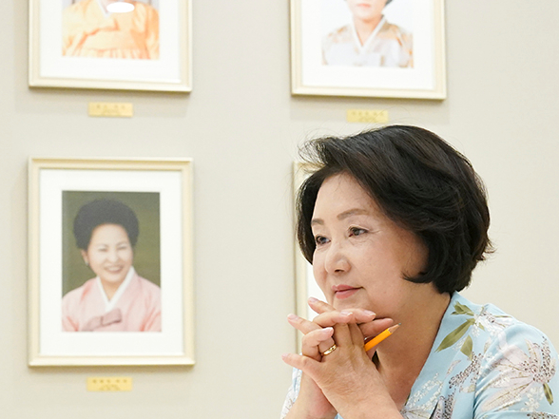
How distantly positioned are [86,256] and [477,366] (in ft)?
6.85

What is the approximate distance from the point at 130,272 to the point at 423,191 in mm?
1900

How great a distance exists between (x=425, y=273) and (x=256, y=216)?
188 centimetres

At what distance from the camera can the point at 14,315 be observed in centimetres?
348

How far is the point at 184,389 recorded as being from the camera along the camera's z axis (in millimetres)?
3570

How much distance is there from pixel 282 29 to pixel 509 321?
7.44ft

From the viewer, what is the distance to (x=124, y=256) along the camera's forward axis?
3.58 m

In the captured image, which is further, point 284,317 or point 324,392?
point 284,317

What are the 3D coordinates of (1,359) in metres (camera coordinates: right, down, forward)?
(-1.01, 0.55, 3.44)

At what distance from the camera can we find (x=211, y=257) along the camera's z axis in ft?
12.1

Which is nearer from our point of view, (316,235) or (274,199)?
(316,235)

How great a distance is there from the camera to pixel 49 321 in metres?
3.48

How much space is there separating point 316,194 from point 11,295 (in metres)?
1.74

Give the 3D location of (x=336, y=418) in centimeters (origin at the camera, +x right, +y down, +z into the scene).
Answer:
(11, 40, 187)

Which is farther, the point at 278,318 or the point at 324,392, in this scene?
the point at 278,318

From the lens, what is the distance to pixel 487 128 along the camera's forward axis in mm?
3997

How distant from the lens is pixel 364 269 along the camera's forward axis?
1903mm

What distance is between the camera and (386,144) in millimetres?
1916

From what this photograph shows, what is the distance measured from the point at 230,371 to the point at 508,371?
204cm

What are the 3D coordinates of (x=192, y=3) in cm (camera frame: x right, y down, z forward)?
(-34, -81, 379)

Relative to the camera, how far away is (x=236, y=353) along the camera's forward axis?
3643 mm
